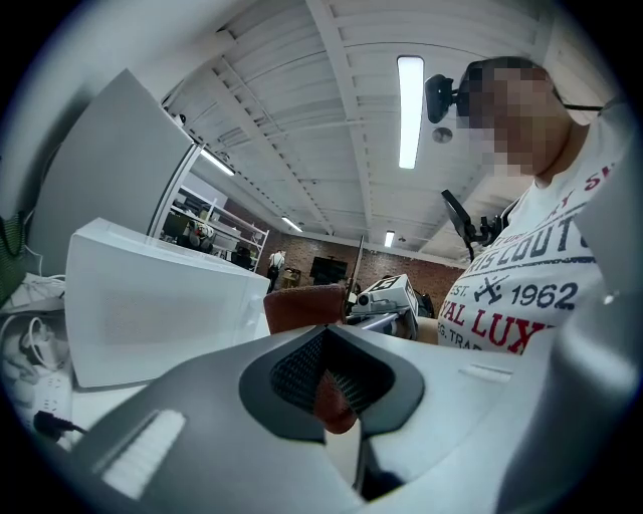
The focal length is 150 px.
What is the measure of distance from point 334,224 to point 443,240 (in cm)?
344.6

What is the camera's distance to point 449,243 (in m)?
3.616

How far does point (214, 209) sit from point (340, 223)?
3669 mm

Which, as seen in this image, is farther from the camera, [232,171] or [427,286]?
[427,286]

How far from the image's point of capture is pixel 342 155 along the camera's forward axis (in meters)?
2.163

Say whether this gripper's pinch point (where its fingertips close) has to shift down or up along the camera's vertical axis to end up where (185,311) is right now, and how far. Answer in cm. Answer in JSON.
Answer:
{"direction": "down", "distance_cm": 6.0}

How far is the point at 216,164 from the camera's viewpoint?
230.7 cm

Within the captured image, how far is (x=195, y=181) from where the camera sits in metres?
3.235

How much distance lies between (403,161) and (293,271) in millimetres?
4612

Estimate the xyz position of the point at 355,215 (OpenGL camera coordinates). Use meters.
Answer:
(0.895, 1.068, -4.087)

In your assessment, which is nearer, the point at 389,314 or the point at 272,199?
the point at 389,314

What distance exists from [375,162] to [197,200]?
388.6 centimetres

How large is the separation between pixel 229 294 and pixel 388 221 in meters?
4.129

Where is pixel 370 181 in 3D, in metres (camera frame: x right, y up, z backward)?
(0.871, 1.338, -2.573)

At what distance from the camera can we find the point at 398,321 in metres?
0.218

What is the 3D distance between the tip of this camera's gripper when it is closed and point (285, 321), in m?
0.058

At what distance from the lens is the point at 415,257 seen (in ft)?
15.666

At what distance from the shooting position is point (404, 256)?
487.9cm

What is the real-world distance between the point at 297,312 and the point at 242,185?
184.34 inches

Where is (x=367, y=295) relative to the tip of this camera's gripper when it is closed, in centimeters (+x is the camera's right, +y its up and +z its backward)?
(7.0, -2.0, -14.6)

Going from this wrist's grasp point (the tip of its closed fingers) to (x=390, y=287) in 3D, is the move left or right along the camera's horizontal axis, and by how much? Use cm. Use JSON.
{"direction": "right", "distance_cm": 10.8}

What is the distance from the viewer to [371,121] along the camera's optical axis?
4.742 feet

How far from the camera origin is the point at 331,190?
3246 mm

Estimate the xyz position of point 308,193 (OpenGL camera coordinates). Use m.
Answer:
(-0.346, 1.513, -3.627)

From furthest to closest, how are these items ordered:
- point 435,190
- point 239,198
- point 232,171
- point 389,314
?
point 239,198 > point 232,171 > point 435,190 > point 389,314

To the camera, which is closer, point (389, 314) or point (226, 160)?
point (389, 314)

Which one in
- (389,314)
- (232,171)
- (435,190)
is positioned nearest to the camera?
(389,314)
